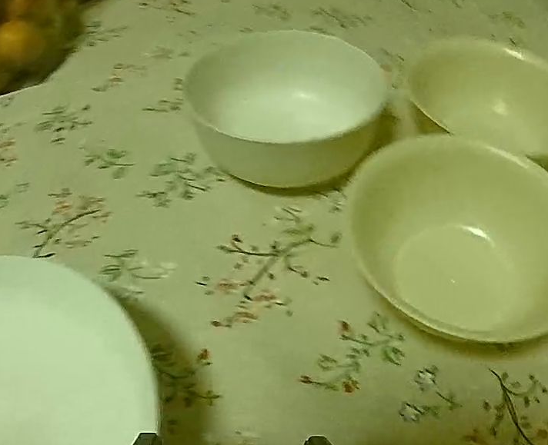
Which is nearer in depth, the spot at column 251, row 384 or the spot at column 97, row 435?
the spot at column 97, row 435

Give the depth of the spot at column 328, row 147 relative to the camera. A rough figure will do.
about 28 centimetres

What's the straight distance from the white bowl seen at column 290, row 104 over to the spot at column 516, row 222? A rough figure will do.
about 16 centimetres

